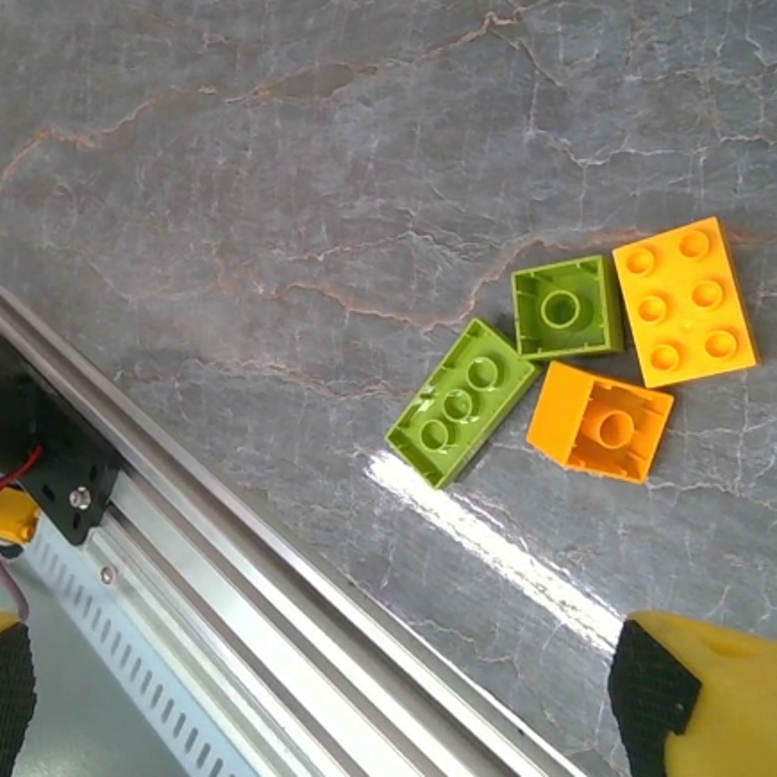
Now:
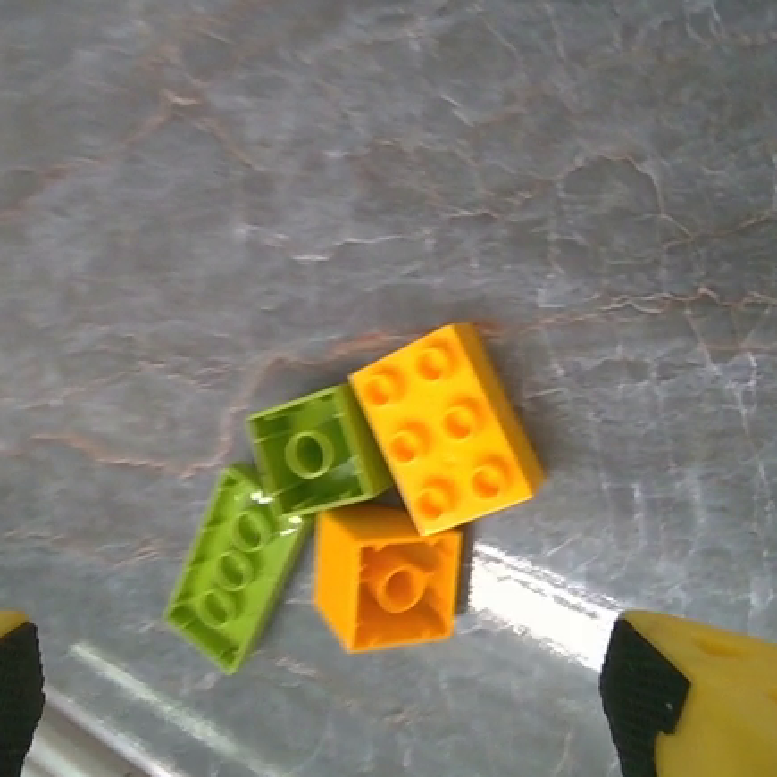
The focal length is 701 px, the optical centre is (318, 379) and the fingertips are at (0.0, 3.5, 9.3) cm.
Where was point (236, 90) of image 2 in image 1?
[553, 16]
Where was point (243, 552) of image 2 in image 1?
[471, 391]
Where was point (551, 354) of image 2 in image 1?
out of view
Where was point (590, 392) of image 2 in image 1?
out of view
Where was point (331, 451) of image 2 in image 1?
[580, 308]
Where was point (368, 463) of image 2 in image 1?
[612, 321]
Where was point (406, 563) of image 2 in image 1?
[622, 410]
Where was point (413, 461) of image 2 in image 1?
[655, 322]
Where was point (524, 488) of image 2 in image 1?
[750, 356]
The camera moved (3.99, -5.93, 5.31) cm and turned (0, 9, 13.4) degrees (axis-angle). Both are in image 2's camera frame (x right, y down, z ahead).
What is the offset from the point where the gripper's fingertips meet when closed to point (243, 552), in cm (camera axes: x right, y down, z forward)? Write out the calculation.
Same point in image 1: (471, 391)
Lens distortion: small
Corrected for the turn = (471, 391) rotated by (0, -9, -13.4) degrees = (358, 368)
Parallax in y = 368 - 552 = -184 px
Pixels from centre = 368 - 379 = -11 px
Depth = (focal length × move down - pixels from centre × move ahead) / parallax = (701 × (-5.93) - (-11) × 5.31) / (-184) = (-4156.93 - (-58.41)) / (-184) = -4098.52 / (-184) = 22.3 cm
Right of the camera = (x - centre x) × depth / focal length = (243 - 318) × 22.3 / 701 = -2.4 cm
Down from the camera = (y - centre y) × depth / focal length = (552 - 379) × 22.3 / 701 = 5.5 cm
From the fingertips = (right, down, depth) - fingertips = (-2.4, 5.5, 22.3) - (0.0, 3.5, 9.3) = (-2.4, 2.0, 13.0) cm
Would the fingertips close on that exact spot? no
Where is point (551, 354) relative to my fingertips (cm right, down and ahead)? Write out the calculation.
Same point in image 1: out of view, so can't triangulate
Depth by eye ≈ 18.3 cm
Right of the camera = (x - centre x) × depth / focal length = (551 - 318) × 18.3 / 701 = 6.1 cm
Down from the camera = (y - centre y) × depth / focal length = (354 - 379) × 18.3 / 701 = -0.7 cm
From the fingertips = (right, down, depth) - fingertips = (6.1, -0.7, 18.3) - (0.0, 3.5, 9.3) = (6.1, -4.2, 9.0) cm
Would the fingertips close on that exact spot? no
